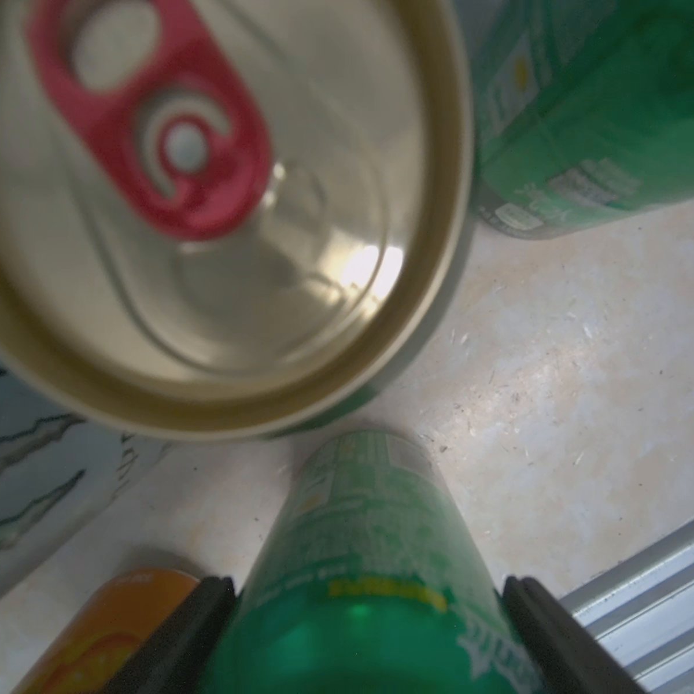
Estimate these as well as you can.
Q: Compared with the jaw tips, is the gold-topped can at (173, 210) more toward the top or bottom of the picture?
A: top
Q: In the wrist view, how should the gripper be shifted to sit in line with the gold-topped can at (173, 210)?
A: left 1.8 cm / up 8.4 cm
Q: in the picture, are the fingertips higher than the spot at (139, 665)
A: yes
